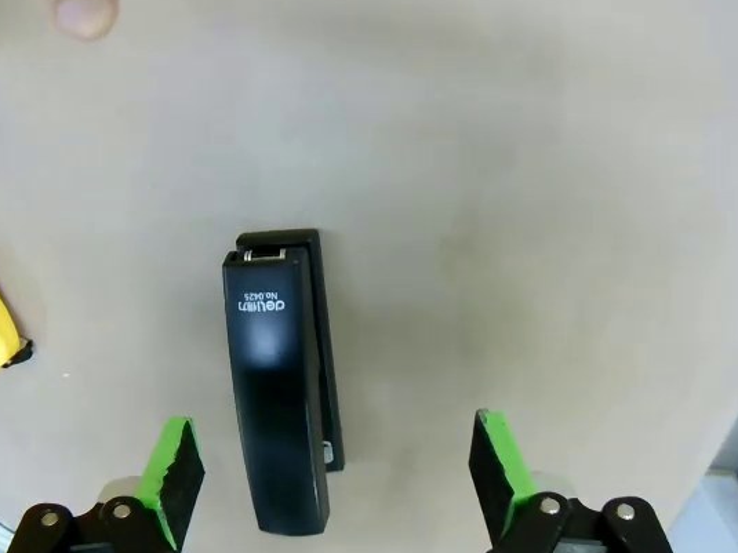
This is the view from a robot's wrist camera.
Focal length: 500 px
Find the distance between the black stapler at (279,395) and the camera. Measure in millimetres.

around 170 mm

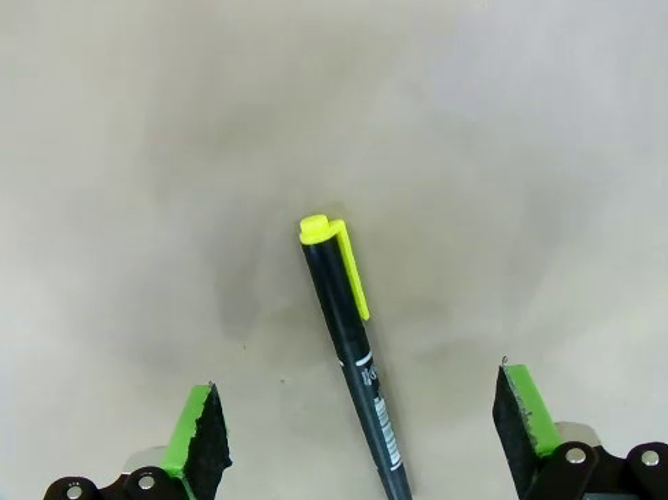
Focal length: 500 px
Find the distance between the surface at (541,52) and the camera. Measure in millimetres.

around 129 mm

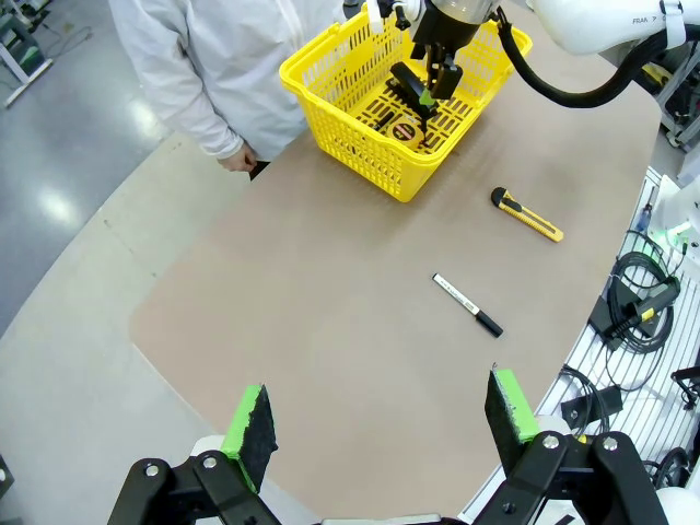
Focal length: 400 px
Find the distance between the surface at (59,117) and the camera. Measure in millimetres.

around 1844 mm

